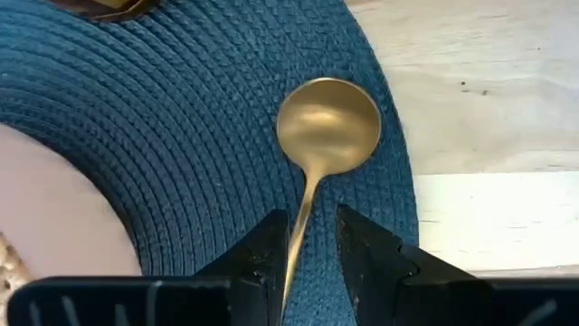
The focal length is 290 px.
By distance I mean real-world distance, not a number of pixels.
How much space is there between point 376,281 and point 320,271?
72mm

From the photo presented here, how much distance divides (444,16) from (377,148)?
0.200 feet

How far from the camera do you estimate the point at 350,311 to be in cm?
13.9

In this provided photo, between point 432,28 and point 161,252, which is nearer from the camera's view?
point 432,28

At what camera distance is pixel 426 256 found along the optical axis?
0.217ft

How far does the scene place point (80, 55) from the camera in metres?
0.136

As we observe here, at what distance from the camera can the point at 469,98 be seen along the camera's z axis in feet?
0.408

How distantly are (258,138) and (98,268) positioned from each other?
0.306ft

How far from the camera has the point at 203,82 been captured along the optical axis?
0.431 feet

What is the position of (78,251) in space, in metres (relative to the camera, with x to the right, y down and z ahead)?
(-0.092, 0.038, 0.127)

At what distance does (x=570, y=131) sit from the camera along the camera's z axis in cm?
12.1

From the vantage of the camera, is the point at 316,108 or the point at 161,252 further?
the point at 161,252

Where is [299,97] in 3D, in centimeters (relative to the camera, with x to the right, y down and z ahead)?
(0.5, -2.8, 12.1)

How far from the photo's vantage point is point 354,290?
85mm

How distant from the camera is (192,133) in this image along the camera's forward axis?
0.135 meters

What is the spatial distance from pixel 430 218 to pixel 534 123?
0.192 ft

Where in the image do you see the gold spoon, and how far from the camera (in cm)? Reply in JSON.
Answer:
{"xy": [321, 144], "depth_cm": 12.2}
